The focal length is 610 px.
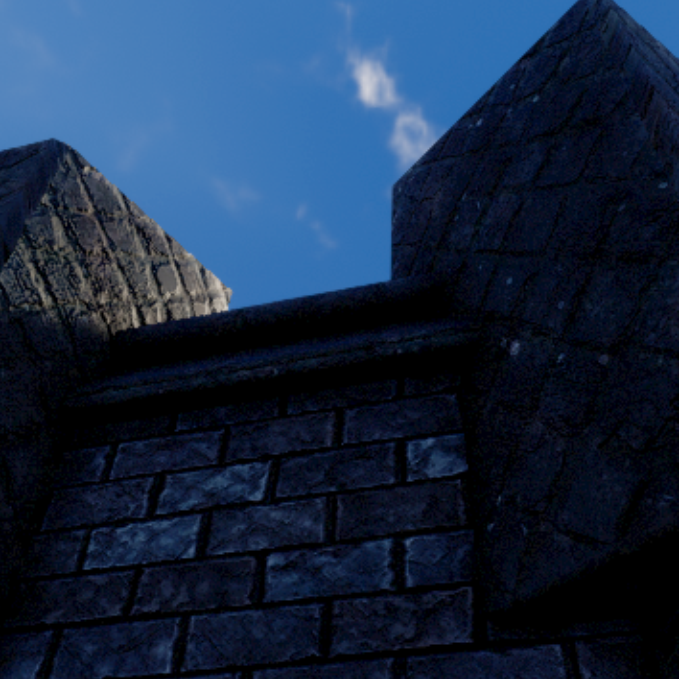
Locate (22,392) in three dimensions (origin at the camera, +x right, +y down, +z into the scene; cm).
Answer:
(-95, 18, 200)

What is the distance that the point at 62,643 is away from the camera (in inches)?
63.3

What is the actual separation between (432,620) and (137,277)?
1.98m

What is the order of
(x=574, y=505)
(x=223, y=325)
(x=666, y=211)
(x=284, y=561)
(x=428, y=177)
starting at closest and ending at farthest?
(x=574, y=505)
(x=666, y=211)
(x=284, y=561)
(x=223, y=325)
(x=428, y=177)

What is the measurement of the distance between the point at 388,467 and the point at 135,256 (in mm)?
1638

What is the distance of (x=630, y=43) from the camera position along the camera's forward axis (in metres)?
1.74

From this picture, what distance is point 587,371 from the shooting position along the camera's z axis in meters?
1.30

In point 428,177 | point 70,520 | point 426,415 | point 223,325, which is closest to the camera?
point 426,415

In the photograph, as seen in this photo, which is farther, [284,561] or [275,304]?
[275,304]

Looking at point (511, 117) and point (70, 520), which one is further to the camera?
point (511, 117)

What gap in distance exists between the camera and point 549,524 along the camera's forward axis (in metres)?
1.22

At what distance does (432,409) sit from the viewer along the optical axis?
5.78ft

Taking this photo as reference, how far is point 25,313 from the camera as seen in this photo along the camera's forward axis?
6.91 ft

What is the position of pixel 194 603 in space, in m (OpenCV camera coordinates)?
(-0.37, 0.69, 1.57)

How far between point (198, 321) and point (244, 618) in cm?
122

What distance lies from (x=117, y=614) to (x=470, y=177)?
182cm

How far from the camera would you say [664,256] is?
1.23 m

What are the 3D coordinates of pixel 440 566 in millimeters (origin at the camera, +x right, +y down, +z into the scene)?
(248, 558, 1420)

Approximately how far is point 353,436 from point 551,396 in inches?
24.5

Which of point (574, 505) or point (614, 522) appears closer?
point (614, 522)

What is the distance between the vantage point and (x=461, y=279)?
2.05m

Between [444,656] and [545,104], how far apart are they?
165 centimetres

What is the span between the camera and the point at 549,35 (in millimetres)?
2138
